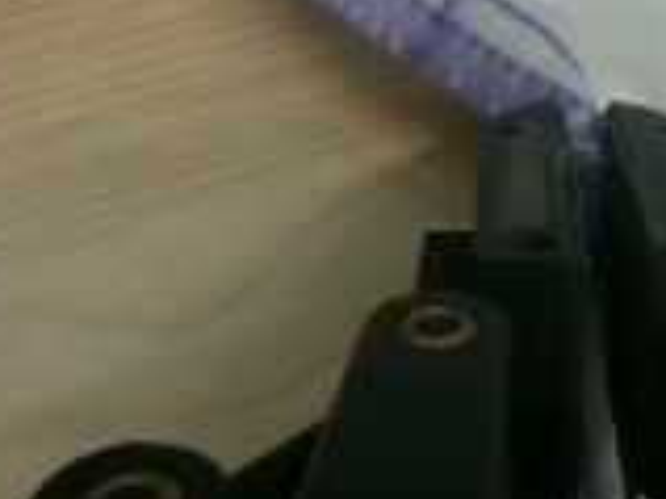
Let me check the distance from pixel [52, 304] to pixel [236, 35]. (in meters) Around 0.040 meters.
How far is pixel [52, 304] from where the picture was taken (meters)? The camera is 0.109 meters from pixel [52, 304].
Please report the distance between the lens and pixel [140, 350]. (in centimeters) Approximately 10.7 centimeters.
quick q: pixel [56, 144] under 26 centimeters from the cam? Yes
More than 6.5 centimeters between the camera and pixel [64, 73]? Yes
